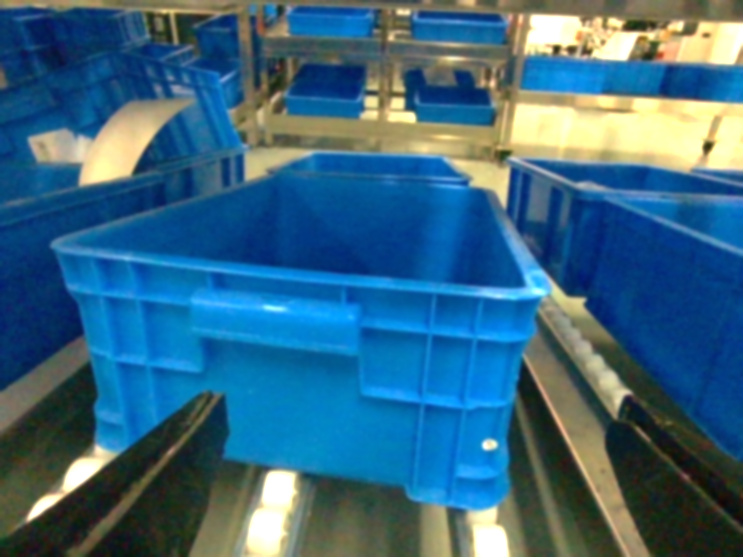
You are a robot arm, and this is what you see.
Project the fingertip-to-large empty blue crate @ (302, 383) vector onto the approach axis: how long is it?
16.5 centimetres
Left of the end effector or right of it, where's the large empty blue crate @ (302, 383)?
Left
